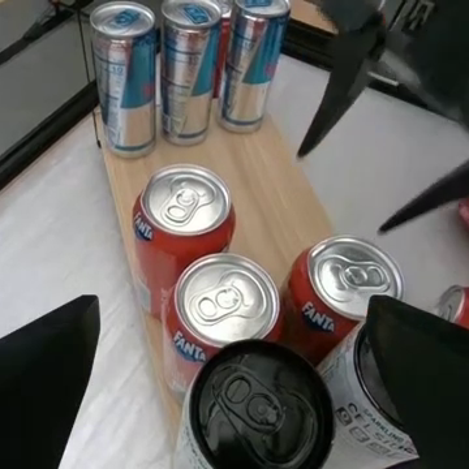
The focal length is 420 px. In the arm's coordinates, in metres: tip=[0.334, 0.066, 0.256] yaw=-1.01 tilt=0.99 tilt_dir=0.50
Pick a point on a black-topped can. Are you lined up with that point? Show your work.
Black-topped can: at (255, 396)
Where the gripper would land, going straight down: (203, 385)
Offset right in the picture: about 0.020 m
Offset up in the picture: about -0.004 m
Picture right, in the arm's axes = (cos(yaw), sin(yaw)) = (cos(-1.01), sin(-1.01)) = (0.532, -0.847)
Picture up, in the arm's axes = (-sin(yaw), cos(yaw)) = (0.847, 0.532)
Move = offset right * picture right + offset up * picture up = 0.020 * (0.532, -0.847) + (-0.004) * (0.847, 0.532) = (0.007, -0.019) m
Target = tip + move = (0.334, 0.066) + (0.007, -0.019) = (0.341, 0.047) m
Distance to move = sqrt(0.007^2 + (-0.019)^2) = 0.02025 m
Lined up (within 0.02 m)? 0.02025 >= 0.02, so no
